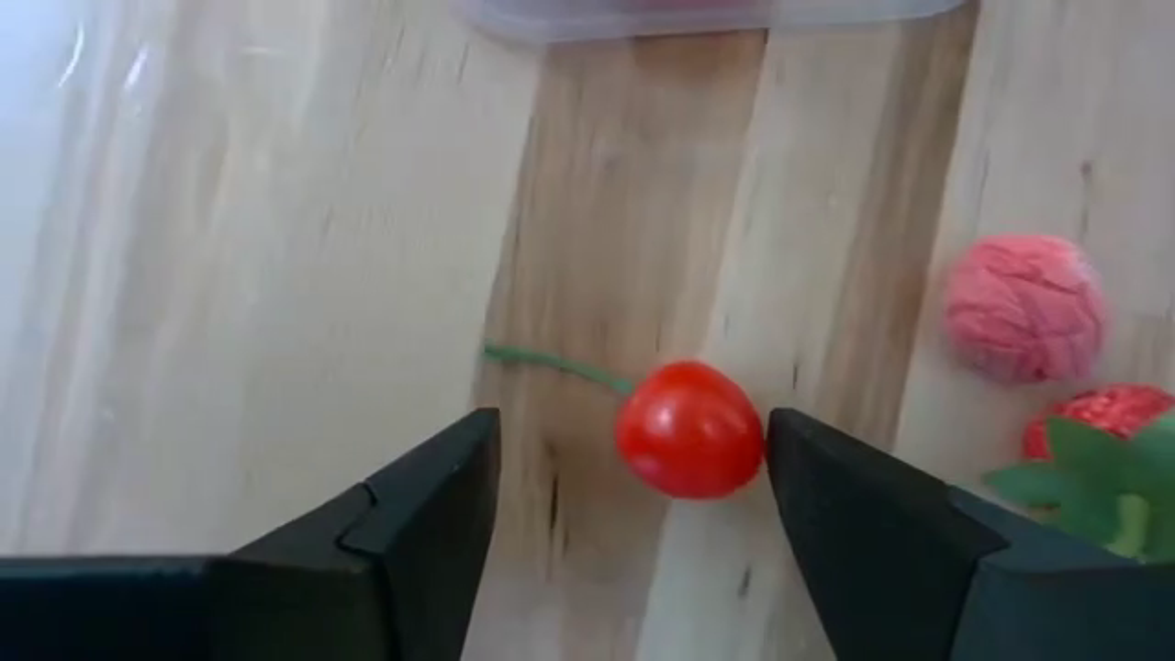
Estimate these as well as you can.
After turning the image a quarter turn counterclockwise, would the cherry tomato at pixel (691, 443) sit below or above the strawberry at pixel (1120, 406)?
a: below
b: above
a

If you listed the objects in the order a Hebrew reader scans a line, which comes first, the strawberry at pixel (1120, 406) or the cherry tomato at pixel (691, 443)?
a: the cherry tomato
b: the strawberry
b

